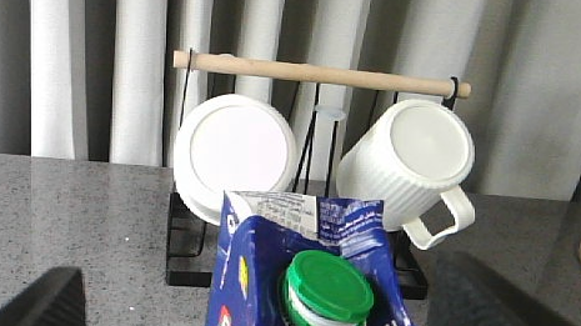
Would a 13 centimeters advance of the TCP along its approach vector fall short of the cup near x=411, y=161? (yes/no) yes
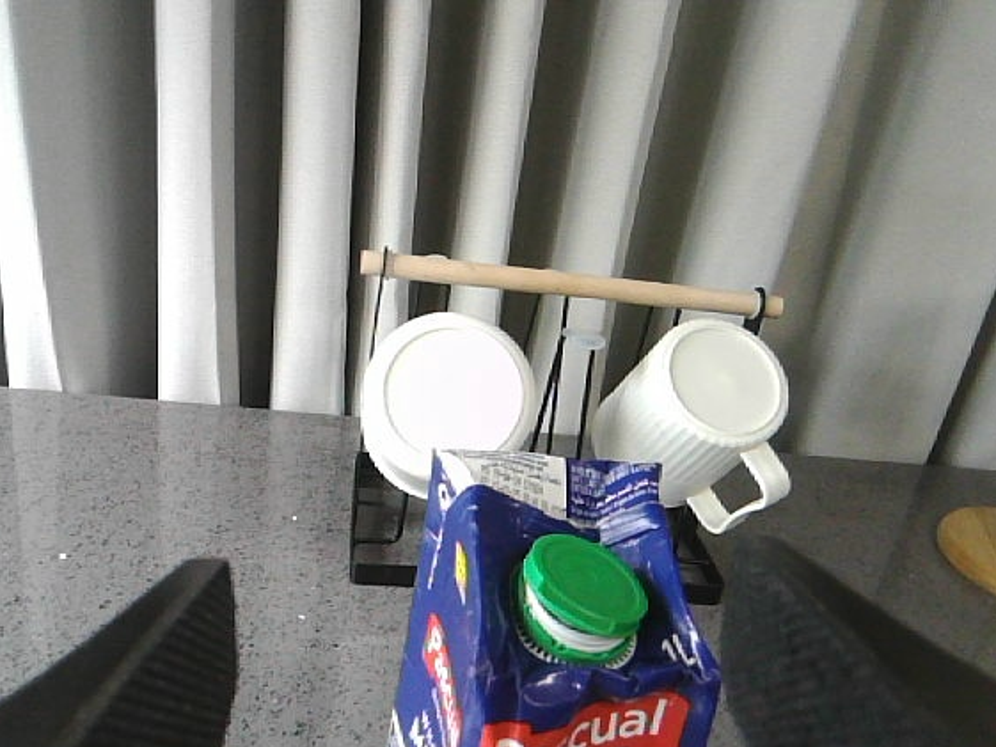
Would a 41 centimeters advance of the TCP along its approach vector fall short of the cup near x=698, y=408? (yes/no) no
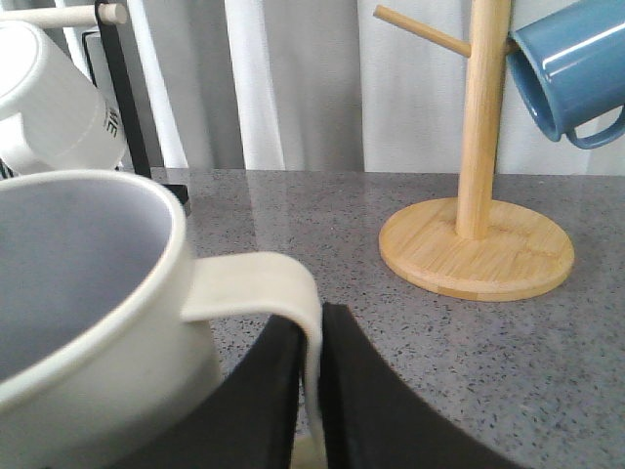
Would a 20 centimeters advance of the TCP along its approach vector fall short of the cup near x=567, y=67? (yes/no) no
